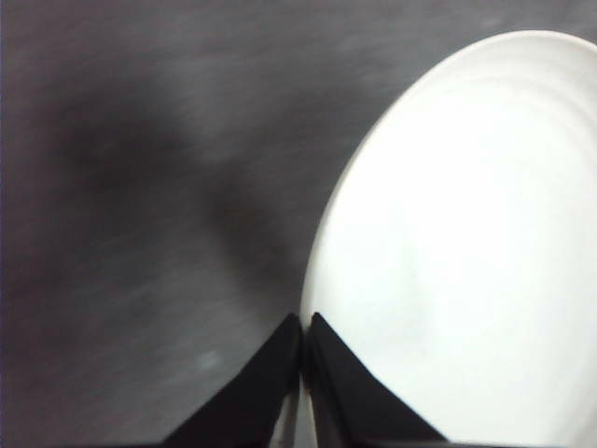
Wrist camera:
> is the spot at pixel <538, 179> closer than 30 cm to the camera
yes
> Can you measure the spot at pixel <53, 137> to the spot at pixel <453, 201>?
24.9 cm
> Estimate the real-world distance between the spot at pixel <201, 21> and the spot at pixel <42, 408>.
28.0 cm
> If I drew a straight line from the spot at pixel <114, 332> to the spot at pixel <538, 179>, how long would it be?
23.4 cm
